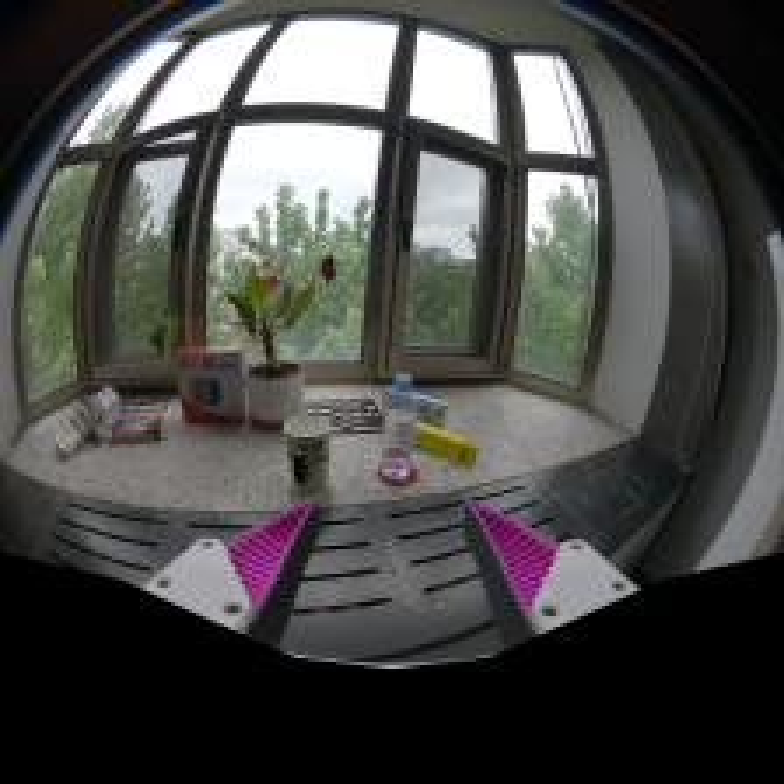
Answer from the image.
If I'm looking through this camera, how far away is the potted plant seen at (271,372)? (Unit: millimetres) 806 mm
